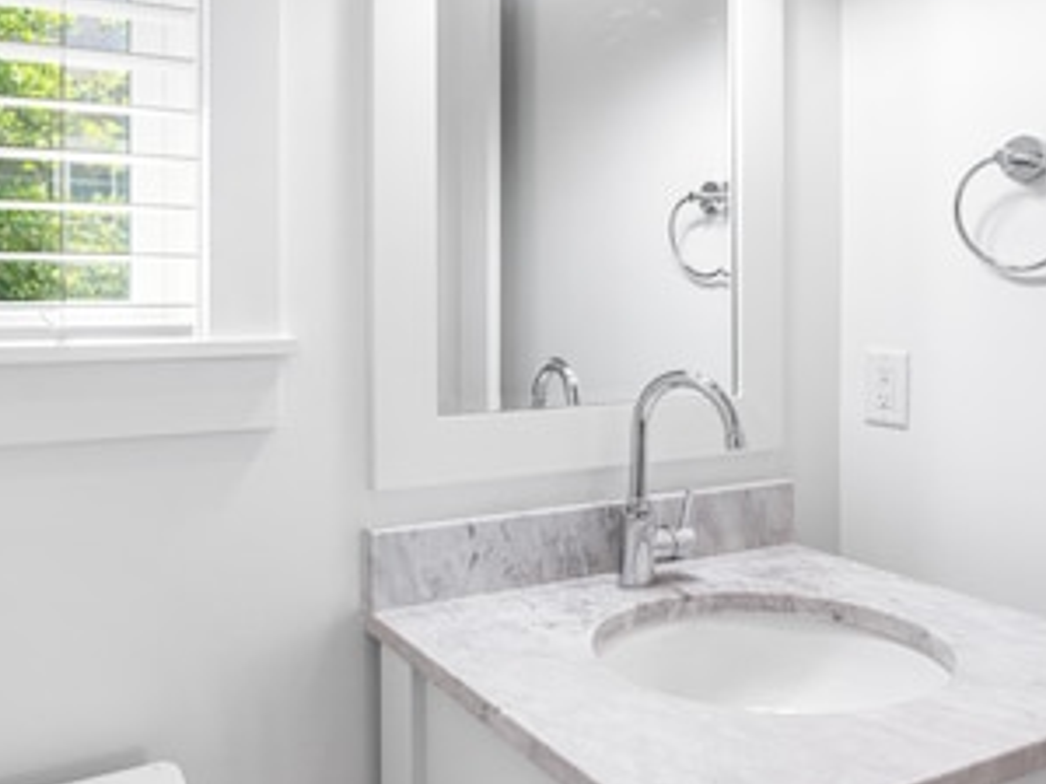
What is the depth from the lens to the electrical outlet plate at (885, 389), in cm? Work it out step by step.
Opposite edges: (885, 350), (885, 428)
True span across the view ≈ 12.1 cm
Span in pixels = 428 − 350 = 78 px
Focal length ≈ 990 px
Distance from the camera = focal length × true span ÷ span in pixels = 990 × 12.1 ÷ 78 = 153.6 cm
